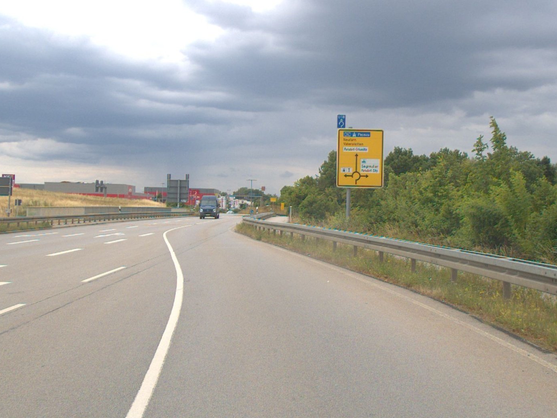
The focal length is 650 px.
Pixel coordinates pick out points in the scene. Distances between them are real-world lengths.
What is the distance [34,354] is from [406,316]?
4.96 m

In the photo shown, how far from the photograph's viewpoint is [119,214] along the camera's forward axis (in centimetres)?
5694

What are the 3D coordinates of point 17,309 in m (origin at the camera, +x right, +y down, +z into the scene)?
(-3.79, 1.39, 9.29)

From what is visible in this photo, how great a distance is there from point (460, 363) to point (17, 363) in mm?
4274

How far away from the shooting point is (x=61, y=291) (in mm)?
11253

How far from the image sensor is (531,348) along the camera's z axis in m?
7.08

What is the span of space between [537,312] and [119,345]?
5.11 metres

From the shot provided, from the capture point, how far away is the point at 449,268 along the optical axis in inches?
515

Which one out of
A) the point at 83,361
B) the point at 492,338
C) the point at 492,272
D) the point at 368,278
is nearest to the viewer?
the point at 83,361

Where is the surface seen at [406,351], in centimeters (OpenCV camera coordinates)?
(133, 142, 686)

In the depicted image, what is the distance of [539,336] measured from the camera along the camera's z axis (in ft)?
25.2

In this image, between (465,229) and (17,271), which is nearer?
(17,271)

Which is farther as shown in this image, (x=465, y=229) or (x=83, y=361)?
(x=465, y=229)

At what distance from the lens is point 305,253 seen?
2006 cm

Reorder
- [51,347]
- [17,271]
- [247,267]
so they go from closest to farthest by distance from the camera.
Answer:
[51,347], [17,271], [247,267]

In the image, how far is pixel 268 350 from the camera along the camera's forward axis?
694cm

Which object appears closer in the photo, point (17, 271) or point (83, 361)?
point (83, 361)

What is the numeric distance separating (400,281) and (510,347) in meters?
5.83

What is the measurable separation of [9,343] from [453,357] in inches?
188

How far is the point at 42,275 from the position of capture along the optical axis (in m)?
13.8

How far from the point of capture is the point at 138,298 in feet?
34.0

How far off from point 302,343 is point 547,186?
17.1 metres

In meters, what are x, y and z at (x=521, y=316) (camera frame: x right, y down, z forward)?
(3.04, 1.28, 8.28)
